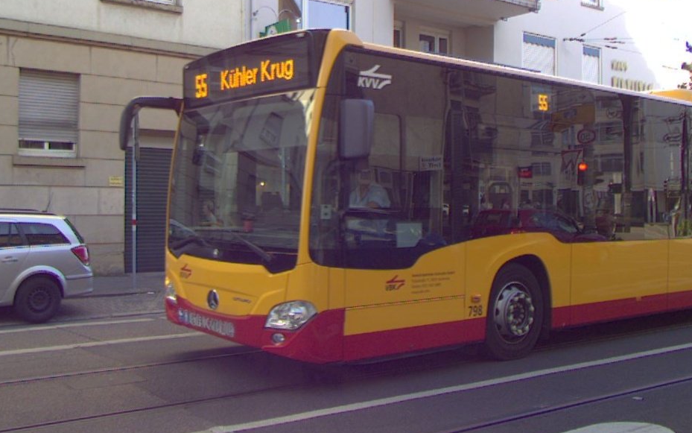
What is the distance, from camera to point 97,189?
14.3 m

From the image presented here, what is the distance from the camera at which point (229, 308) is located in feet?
24.4

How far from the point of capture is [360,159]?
6.08m

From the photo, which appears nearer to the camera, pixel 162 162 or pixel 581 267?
pixel 581 267

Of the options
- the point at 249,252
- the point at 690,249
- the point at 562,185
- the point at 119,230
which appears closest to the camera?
the point at 249,252

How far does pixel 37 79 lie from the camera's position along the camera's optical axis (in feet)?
45.0

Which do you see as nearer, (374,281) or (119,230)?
(374,281)

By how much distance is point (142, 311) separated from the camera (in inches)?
420

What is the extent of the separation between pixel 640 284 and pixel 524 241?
2407mm

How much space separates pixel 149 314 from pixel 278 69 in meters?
4.51

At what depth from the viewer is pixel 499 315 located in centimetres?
733

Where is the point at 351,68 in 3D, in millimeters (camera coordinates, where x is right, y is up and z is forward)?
(30, 1243, 6423)

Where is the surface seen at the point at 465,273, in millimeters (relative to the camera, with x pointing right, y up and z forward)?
(1072, -496, 6891)

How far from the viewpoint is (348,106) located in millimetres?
6526

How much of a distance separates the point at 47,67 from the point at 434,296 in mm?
10383

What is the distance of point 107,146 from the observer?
1446 cm

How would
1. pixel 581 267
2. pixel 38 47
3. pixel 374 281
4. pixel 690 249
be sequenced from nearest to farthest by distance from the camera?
pixel 374 281 < pixel 581 267 < pixel 690 249 < pixel 38 47

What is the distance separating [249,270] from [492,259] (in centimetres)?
232

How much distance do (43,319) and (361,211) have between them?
5.79 meters

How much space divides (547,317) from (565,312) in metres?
0.42

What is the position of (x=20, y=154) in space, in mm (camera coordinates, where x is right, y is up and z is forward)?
(-6152, 1119, 13276)

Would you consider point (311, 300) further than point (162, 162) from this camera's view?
No

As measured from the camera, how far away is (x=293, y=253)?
6.66 m
